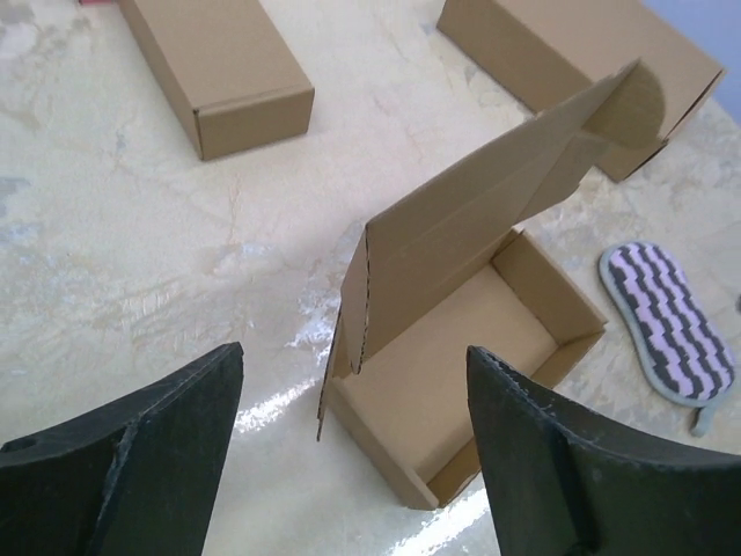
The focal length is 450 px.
Input: The striped cloth at 692,361 — depth?
A. 18.3 centimetres B. 72.5 centimetres C. 36.4 centimetres
Output: C.
Input: Between the paper box at 412,284 and the striped cloth at 692,361, how far is it?
A. 13.8 centimetres B. 27.1 centimetres C. 7.0 centimetres
Output: B.
Input: What would the striped cloth at 692,361 measure tip to tip?
A. 14.2 centimetres B. 23.5 centimetres
Output: A.
Input: Report the depth value at the paper box at 412,284.
A. 25.1 centimetres B. 14.5 centimetres
Output: A.
